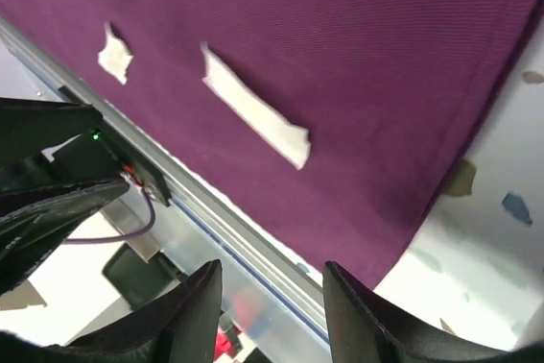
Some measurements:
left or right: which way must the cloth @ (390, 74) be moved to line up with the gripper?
Left
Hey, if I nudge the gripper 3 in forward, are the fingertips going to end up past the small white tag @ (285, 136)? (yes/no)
Yes
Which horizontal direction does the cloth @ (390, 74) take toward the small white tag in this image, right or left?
Left
